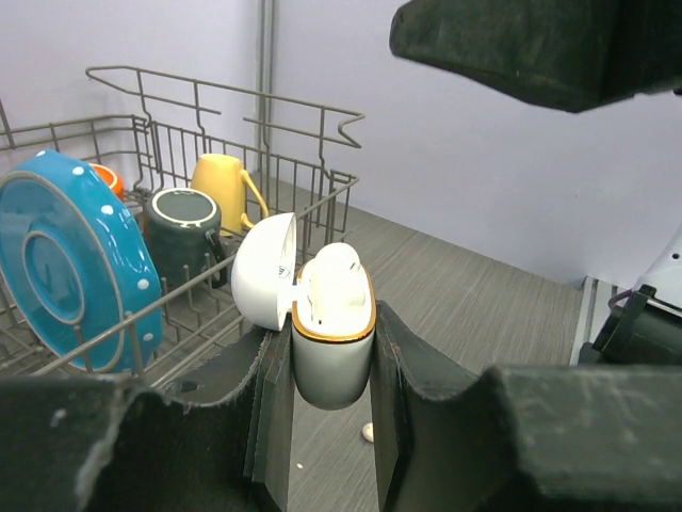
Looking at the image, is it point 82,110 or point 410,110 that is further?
point 410,110

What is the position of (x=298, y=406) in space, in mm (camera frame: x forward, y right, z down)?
(421, -44, 150)

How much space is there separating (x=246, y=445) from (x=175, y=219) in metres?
0.435

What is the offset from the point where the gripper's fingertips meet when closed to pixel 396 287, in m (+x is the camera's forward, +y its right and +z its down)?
(0.478, 0.085, 0.025)

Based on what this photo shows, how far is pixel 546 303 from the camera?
25.23 inches

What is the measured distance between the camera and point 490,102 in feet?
2.267

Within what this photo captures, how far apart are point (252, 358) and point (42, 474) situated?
0.200 feet

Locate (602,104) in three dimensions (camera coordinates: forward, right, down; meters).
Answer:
(0.146, 0.092, -0.054)

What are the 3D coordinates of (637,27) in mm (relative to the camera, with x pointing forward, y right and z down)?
(133, 95, -74)

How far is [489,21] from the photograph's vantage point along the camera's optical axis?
13.1cm

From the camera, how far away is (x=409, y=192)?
2.715ft

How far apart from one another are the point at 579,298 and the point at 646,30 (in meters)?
0.622

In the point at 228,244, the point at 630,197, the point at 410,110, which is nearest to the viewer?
the point at 228,244

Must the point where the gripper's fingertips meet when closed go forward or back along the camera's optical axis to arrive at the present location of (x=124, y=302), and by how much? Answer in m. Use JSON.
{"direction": "forward", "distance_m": 0.146}

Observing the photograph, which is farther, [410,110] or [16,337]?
[410,110]

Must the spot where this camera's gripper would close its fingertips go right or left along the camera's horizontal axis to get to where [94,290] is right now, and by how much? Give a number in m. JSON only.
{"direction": "left", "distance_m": 0.182}

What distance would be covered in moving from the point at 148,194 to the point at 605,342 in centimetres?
70.9

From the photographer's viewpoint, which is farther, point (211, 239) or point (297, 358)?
point (211, 239)

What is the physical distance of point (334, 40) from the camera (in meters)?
0.795

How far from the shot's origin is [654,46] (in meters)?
0.127

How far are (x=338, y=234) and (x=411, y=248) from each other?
0.132 meters

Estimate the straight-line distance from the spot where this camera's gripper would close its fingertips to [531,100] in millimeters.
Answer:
105

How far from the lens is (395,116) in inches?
30.97

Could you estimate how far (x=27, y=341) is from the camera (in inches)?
16.94

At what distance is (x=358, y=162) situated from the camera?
0.863 m

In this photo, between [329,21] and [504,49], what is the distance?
0.759 m

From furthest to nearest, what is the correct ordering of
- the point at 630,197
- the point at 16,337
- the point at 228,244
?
the point at 630,197, the point at 228,244, the point at 16,337
